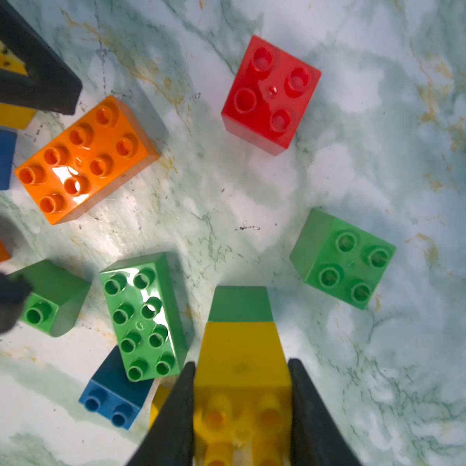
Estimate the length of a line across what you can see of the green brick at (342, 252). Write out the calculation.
Real span ≈ 3.0 cm
Edge pixels: (324, 291), (355, 227)
Span in pixels = √((355 - 324)² + (291 - 227)²) = 71 px
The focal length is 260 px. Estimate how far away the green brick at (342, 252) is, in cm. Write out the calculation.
Depth = focal length × real span / span in pixels = 260 × 3.0 / 71 = 11.0 cm
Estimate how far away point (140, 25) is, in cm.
13.9
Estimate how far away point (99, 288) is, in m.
0.16
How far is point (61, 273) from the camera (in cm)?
15.6
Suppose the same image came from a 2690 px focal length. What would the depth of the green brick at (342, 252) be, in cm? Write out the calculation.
Depth = focal length × real span / span in pixels = 2690 × 3.0 / 71 = 113.7 cm
